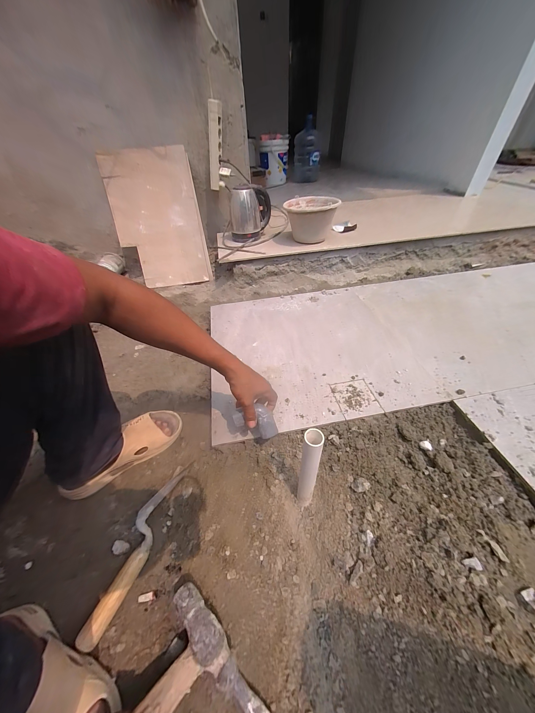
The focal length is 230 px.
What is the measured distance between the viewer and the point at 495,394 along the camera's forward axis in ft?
1.894

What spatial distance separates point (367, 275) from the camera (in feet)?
3.773

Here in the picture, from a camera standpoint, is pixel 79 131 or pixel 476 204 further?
pixel 476 204

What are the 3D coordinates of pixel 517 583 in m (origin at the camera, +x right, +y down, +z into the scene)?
(0.367, 0.333, 0.338)

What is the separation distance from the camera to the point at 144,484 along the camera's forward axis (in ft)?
1.683

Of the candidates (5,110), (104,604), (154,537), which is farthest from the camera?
(5,110)

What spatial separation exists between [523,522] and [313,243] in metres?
1.097

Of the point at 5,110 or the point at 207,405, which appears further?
the point at 5,110

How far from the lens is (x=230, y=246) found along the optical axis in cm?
110.7

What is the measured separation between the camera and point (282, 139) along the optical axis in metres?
2.104

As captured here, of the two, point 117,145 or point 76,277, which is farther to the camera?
point 117,145

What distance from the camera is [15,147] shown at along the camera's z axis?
89.9 cm

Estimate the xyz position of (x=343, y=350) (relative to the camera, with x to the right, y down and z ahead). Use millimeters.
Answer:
(236, -20, 718)

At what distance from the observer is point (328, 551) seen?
1.390 ft

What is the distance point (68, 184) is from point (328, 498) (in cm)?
153.9

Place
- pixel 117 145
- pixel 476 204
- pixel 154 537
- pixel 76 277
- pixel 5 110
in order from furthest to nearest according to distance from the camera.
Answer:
pixel 476 204 > pixel 117 145 > pixel 5 110 > pixel 154 537 > pixel 76 277

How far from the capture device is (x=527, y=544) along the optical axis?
0.366 metres

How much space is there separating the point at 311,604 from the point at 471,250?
1.601m

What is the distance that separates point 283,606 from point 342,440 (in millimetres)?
298

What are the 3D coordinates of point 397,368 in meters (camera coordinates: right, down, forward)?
(0.366, 0.034, 0.651)

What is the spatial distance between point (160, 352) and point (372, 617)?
85.2cm

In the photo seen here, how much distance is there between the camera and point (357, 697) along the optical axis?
0.316 meters

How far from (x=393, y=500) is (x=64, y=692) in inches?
21.20
